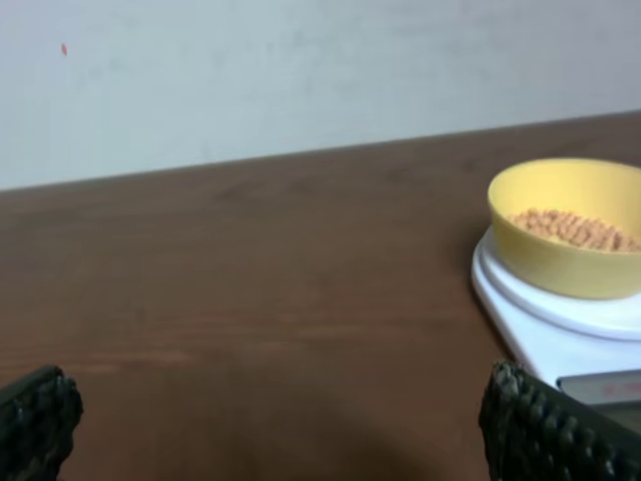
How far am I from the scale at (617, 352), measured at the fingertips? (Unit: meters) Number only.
0.25
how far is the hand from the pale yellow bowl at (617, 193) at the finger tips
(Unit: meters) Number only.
0.33
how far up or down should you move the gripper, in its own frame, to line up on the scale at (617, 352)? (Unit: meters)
0.09 down
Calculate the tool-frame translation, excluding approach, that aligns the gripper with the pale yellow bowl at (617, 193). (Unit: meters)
0.24 to the right; 0.03 down
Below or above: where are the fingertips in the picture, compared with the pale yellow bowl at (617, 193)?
below
